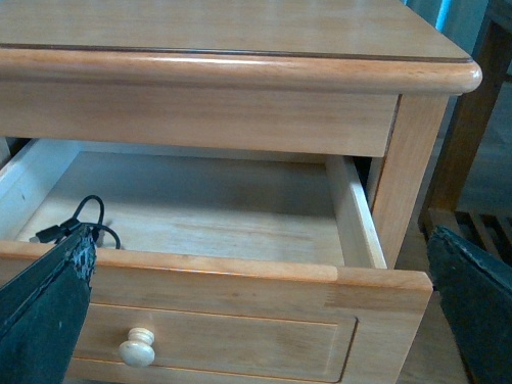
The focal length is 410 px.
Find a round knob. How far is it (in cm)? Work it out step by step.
Position in the image: (136, 347)
Edges: (119, 347), (152, 347)
Size in the image = 152 - 119 = 33 px
Physical size ≈ 2.2 cm
Distance from the camera = focal length · physical size / size in the image = 410 · 2.2 / 33 = 27.3 cm
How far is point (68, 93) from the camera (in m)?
0.345
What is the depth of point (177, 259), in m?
0.256
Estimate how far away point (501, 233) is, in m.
0.765
